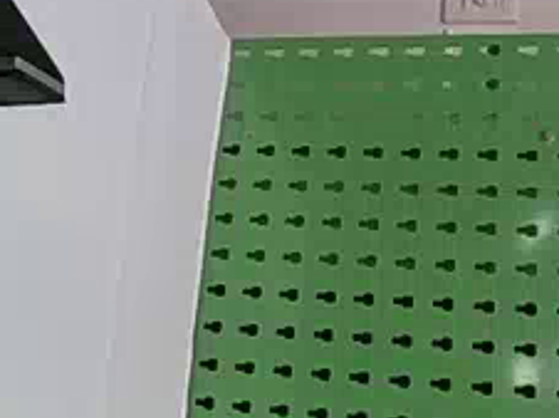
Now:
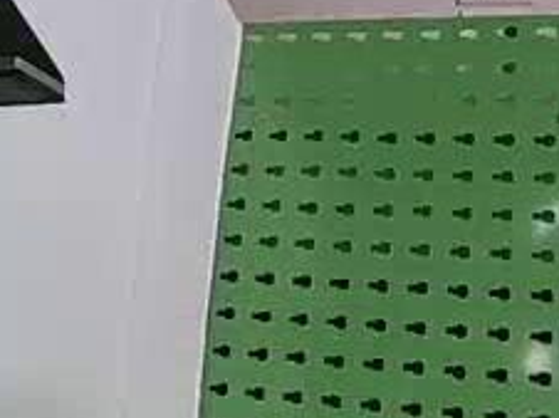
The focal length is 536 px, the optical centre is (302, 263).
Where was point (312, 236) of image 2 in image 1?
[299, 249]
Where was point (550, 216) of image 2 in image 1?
[533, 230]
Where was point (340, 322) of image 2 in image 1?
[326, 335]
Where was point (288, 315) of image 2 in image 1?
[275, 328]
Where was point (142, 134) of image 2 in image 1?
[129, 149]
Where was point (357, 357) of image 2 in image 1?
[343, 370]
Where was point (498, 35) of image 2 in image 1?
[481, 53]
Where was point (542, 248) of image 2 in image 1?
[527, 261]
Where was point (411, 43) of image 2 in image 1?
[397, 59]
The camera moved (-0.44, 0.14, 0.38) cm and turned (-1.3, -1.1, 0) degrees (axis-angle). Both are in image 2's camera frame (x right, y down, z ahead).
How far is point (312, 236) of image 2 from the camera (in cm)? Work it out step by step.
In image 1: (299, 249)
Lens distortion: small
Corrected for the turn = (299, 249) rotated by (1.3, 1.1, 0) degrees = (309, 237)
Disparity in x = 309 - 312 = -3 px, too small to triangulate
Depth ≈ 72.2 cm
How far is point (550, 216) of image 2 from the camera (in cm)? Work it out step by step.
In image 1: (533, 230)
Lens distortion: small
Corrected for the turn = (533, 230) rotated by (1.3, 1.1, 0) degrees = (546, 217)
Disparity in x = 546 - 550 = -4 px, too small to triangulate
Depth ≈ 68.4 cm
